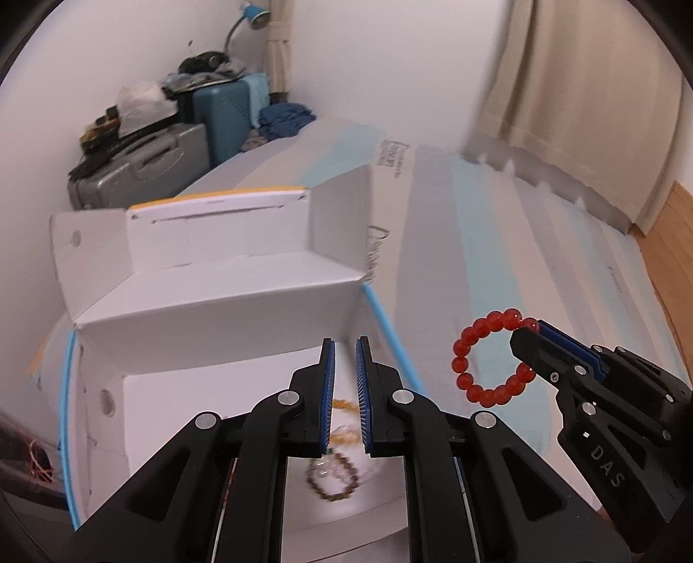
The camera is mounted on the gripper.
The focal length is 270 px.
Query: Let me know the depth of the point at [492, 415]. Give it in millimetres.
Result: The point at [492, 415] sits 66 millimetres from the camera.
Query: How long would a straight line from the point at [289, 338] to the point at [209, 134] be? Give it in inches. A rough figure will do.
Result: The distance from the point at [289, 338] to the point at [209, 134] is 32 inches.
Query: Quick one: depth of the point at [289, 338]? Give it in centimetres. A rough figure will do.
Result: In camera coordinates, the point at [289, 338] has a depth of 32 centimetres.
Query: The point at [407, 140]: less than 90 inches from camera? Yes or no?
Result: Yes
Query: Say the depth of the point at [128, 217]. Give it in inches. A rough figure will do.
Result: The distance from the camera to the point at [128, 217] is 14 inches.
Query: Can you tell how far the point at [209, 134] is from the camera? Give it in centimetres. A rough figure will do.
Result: Looking through the camera, the point at [209, 134] is about 72 centimetres away.
